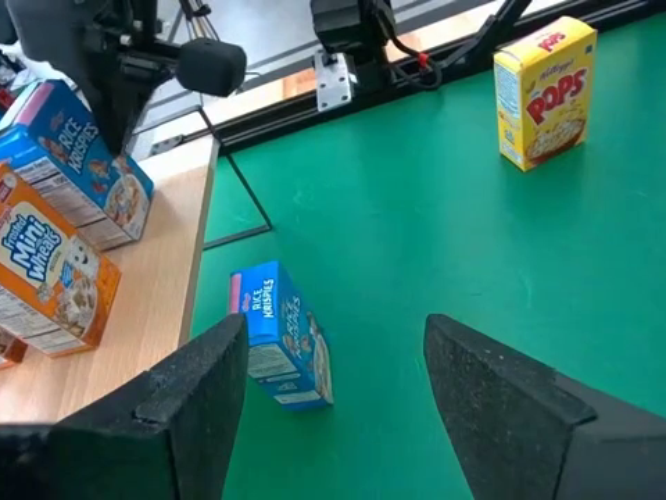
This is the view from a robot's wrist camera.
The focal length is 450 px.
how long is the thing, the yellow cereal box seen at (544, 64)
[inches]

It comes to about 4.9 in.

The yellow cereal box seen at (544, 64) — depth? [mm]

Roughly 392 mm.

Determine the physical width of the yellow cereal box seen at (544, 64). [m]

Looks like 0.087 m.

